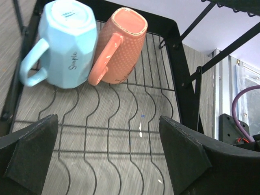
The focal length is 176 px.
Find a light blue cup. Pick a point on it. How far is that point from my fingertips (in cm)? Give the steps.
Where the fingertips would meet: at (108, 119), depth ≈ 14.9 cm
Light blue cup: at (67, 45), depth ≈ 21.2 cm
Forward = object depth − fingertip depth = 21.2 − 14.9 = 6.3 cm
Right of the fingertips ≈ -5.1 cm
Down from the fingertips ≈ -8.3 cm
Straight-line distance = √(forward² + right² + down²) = √(6.3² + (-5.1)² + (-8.3)²) = 11.6 cm
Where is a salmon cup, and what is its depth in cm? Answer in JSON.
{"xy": [119, 46], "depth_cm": 24.6}
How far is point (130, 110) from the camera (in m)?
0.305
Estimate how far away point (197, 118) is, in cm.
27.9
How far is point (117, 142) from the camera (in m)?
0.274
